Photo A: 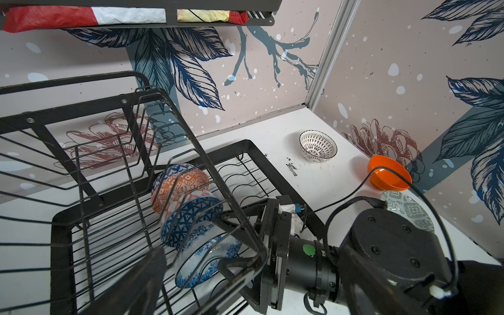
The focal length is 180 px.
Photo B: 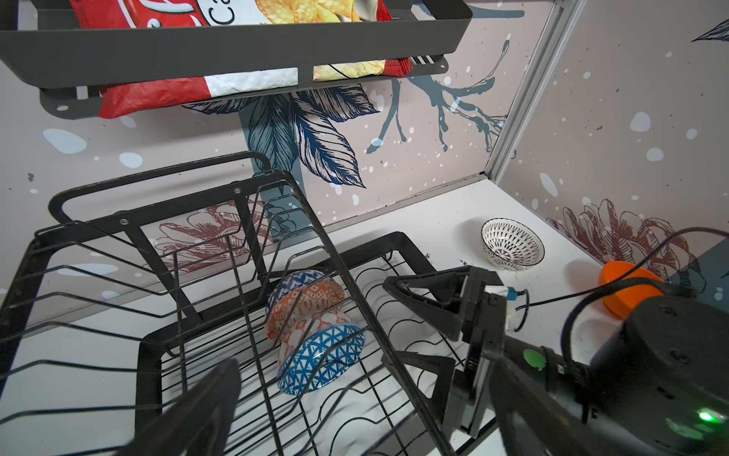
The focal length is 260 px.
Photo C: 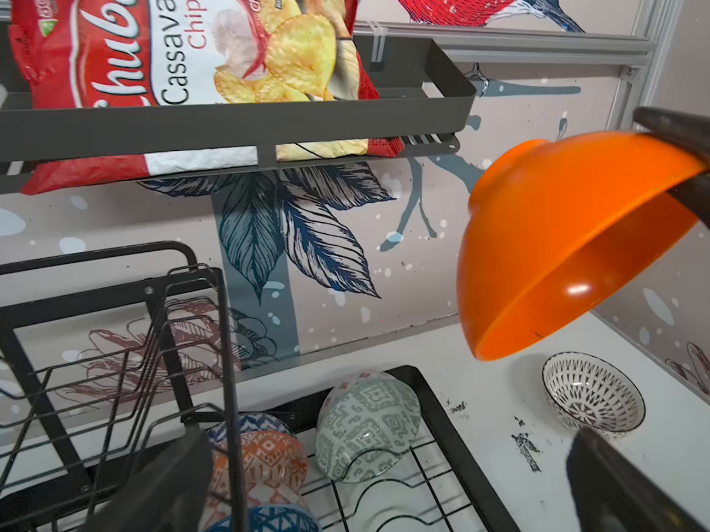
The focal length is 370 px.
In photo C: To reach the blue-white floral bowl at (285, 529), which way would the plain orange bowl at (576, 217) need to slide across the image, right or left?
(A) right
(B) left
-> B
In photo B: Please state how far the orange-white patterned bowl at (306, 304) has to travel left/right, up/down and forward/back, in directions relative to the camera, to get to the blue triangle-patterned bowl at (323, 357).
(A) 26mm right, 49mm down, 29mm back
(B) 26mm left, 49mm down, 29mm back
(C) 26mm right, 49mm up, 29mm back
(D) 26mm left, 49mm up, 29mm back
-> A
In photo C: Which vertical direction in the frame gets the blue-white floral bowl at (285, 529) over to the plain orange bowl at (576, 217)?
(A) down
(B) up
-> B
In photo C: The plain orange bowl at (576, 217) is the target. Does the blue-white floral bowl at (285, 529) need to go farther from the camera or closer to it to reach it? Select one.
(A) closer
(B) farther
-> A
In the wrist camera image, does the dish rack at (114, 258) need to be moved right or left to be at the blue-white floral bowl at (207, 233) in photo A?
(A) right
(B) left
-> A
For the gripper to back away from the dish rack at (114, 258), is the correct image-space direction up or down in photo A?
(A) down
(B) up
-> B
